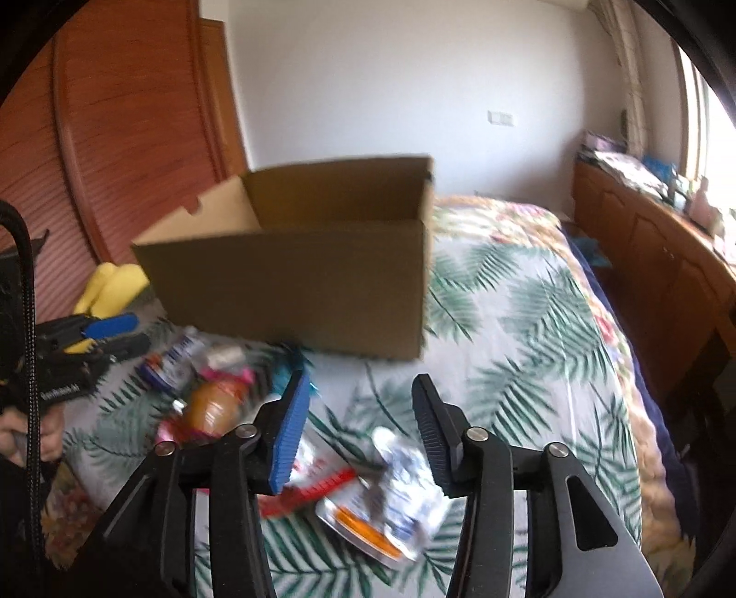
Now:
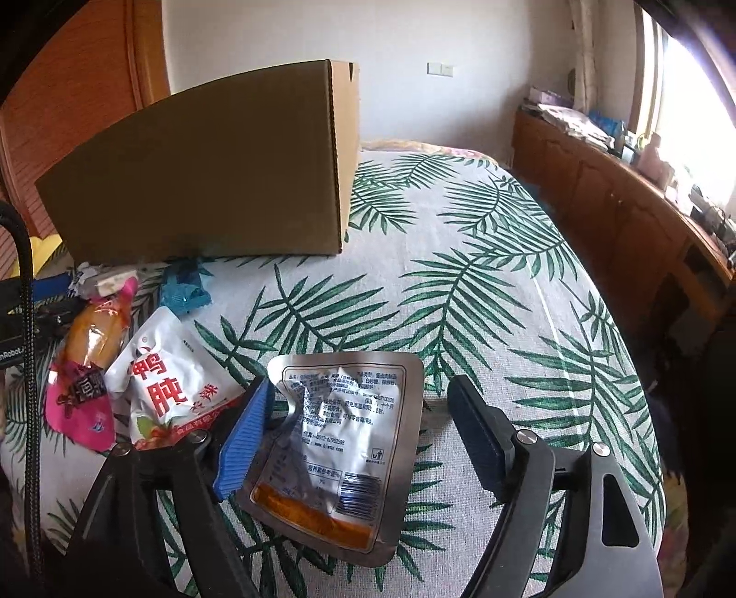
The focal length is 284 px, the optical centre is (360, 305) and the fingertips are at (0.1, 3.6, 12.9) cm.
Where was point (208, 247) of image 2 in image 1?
[306, 338]
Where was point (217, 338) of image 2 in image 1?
[324, 423]
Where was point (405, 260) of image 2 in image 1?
[469, 368]
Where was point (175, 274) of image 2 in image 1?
[285, 365]
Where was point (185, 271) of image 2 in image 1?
[293, 363]
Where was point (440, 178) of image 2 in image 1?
[504, 276]
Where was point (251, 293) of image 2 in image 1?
[349, 388]
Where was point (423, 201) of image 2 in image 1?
[488, 305]
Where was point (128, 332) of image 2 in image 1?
[242, 408]
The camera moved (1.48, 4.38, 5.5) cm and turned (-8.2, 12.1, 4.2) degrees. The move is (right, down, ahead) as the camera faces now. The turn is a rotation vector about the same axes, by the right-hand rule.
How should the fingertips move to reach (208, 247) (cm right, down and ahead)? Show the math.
Match in image 1: (306, 338)
Lens distortion: too large to triangulate
Estimated depth: about 17.9 cm
Right of the camera: about -10.9 cm
Down from the camera: about -4.1 cm
From the fingertips = (right, down, depth) - fingertips = (-10.9, -4.1, 17.9) - (0.1, 3.6, 12.9) = (-11.0, -7.7, 5.0) cm
Between the fingers? no
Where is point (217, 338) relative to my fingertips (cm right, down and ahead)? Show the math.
Match in image 1: (324, 423)
Lens distortion: too large to triangulate
Estimated depth: about 14.0 cm
Right of the camera: about -7.8 cm
Down from the camera: about 1.8 cm
From the fingertips = (right, down, depth) - fingertips = (-7.8, 1.8, 14.0) - (0.1, 3.6, 12.9) = (-7.9, -1.8, 1.1) cm
Between the fingers? no
